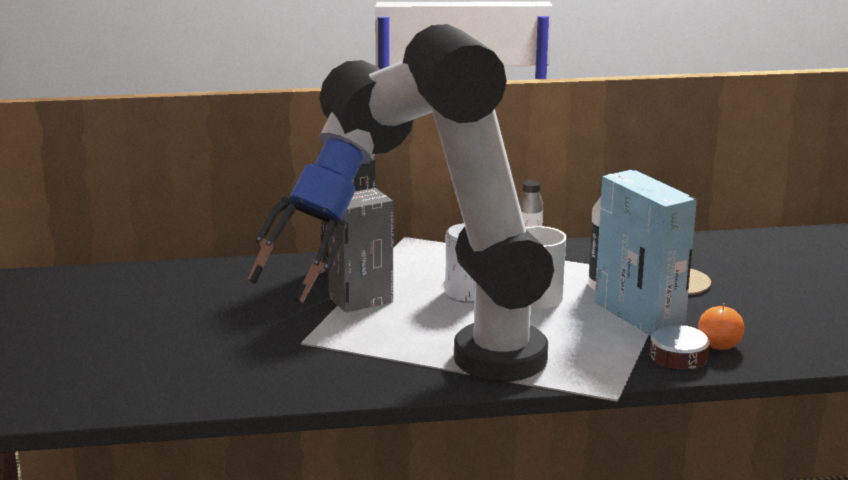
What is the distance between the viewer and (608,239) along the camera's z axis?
213.5 cm

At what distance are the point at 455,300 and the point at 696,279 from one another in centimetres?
40.9

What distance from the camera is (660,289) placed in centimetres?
205.5

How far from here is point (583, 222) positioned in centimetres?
261.5

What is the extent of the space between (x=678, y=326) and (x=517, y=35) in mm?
1388

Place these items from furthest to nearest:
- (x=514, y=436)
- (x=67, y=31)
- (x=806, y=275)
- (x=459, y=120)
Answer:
(x=67, y=31), (x=514, y=436), (x=806, y=275), (x=459, y=120)

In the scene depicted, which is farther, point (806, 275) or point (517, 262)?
point (806, 275)

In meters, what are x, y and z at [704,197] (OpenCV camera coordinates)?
(0.537, -0.081, 2.634)

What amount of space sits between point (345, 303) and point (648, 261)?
1.553ft

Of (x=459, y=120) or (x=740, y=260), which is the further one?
(x=740, y=260)

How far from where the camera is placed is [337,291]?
217.2 centimetres

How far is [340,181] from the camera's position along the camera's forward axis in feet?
6.143

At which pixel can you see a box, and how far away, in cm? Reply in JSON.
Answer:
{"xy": [644, 251], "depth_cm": 206.4}

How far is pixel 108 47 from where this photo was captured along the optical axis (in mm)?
5107

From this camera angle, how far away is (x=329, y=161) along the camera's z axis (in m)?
1.883

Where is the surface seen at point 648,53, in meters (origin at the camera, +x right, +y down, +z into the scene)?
(0.852, -0.708, 5.218)

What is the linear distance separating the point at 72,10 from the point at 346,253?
3.267 meters

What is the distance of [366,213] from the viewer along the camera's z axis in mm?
2113
